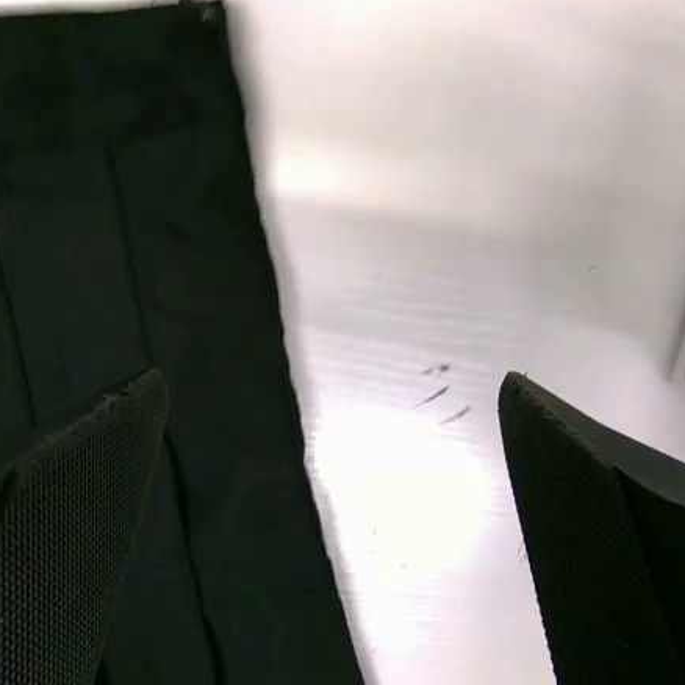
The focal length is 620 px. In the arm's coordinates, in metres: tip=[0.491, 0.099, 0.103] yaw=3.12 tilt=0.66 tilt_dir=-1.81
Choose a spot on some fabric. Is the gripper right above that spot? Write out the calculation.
Fabric: at (53, 238)
Spot straight below the gripper: (304, 304)
Offset right in the picture ≈ -0.086 m
Offset up in the picture ≈ 0.028 m
Picture right, in the arm's axes = (cos(yaw), sin(yaw)) = (cos(3.12), sin(3.12)) = (-1.000, 0.022)
Picture up, in the arm's axes = (-sin(yaw), cos(yaw)) = (-0.022, -1.000)
Move = offset right · picture right + offset up · picture up = -0.086 · (-1.000, 0.022) + 0.028 · (-0.022, -1.000) = (0.085, -0.030) m
Goal = tip + move = (0.491, 0.099) + (0.085, -0.030) = (0.576, 0.069) m
Length of the move = √(0.085² + (-0.030)²) = 0.090 m
Lined up (within 0.02 m)? 0.090 ≥ 0.02, so no
